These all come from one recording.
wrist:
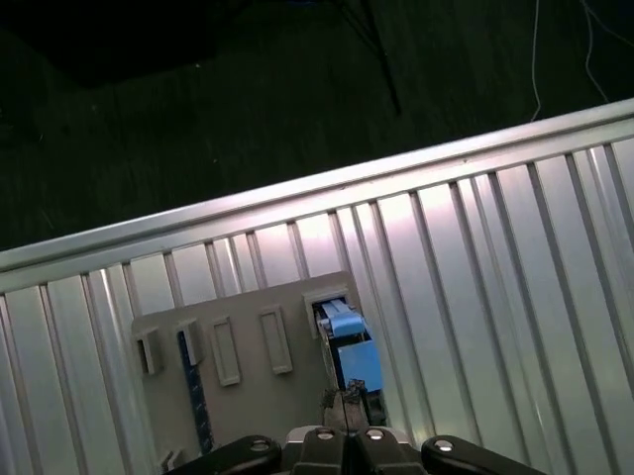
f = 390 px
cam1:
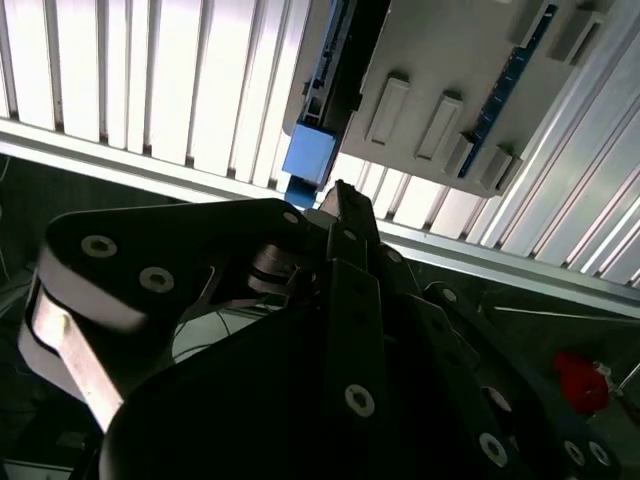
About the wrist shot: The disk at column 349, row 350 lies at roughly 21.0 cm from the camera.
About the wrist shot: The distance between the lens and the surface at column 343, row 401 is 20.3 cm.
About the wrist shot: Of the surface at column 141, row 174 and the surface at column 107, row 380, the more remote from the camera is the surface at column 141, row 174.
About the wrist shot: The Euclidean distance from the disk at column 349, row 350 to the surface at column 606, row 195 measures 33.0 cm.
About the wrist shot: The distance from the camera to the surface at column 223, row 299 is 35.5 cm.
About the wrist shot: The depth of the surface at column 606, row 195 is 37.7 cm.
